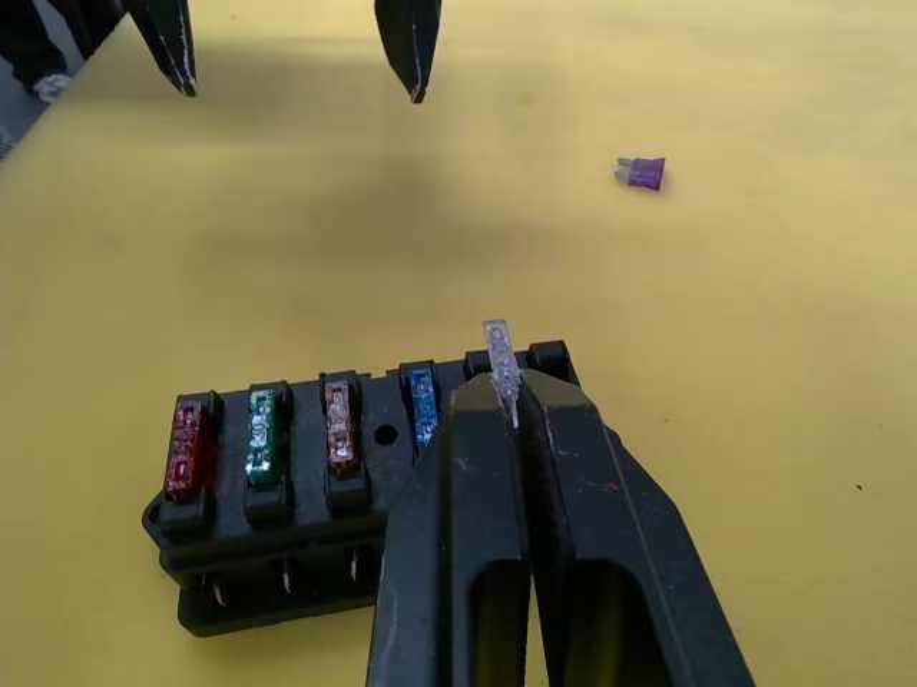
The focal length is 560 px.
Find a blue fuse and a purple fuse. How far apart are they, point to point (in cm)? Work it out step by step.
Blue fuse: pixel (421, 375), depth ≈ 12.9 cm
Purple fuse: pixel (641, 172), depth ≈ 22.1 cm
Gap in the image plane ≈ 11.0 cm
Depth gap = 22.1 - 12.9 = 9.2 cm
Straight-line distance = √(gap in the image plane² + depth gap²) = √(11.0² + 9.2²) = 14.3 cm
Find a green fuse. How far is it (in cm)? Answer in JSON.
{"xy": [262, 461], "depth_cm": 11.2}
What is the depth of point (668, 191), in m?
0.223
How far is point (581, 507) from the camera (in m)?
0.063
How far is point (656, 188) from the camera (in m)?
0.220
